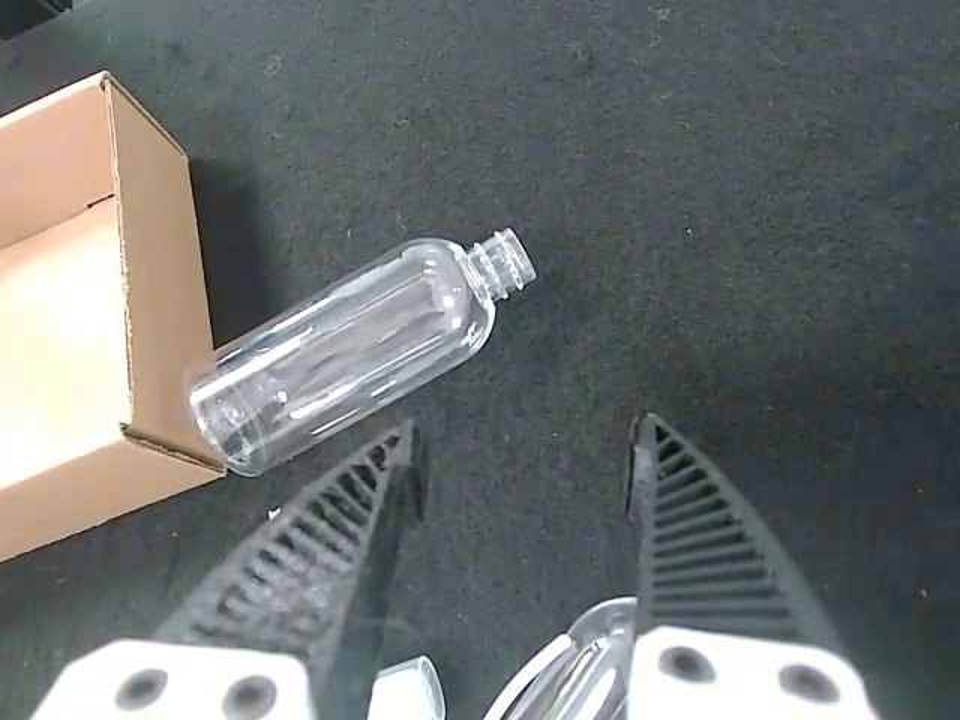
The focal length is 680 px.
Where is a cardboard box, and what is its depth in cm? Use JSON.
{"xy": [105, 323], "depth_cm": 27.7}
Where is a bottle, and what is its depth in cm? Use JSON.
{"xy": [401, 321], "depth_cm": 20.3}
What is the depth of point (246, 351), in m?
0.21
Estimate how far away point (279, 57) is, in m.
0.31
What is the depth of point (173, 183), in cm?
27.6
